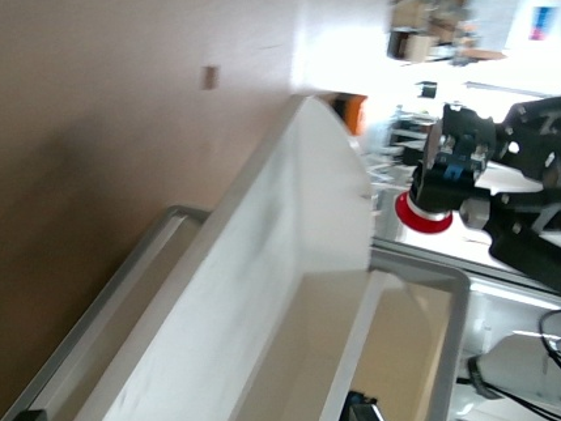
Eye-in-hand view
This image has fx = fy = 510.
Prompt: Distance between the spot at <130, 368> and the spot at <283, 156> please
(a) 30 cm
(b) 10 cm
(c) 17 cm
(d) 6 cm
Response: c

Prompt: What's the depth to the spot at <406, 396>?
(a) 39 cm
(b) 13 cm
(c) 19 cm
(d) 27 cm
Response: a

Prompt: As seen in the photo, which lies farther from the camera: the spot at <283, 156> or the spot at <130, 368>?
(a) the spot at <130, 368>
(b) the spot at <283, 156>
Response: b

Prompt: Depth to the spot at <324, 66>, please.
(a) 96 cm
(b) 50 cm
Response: a

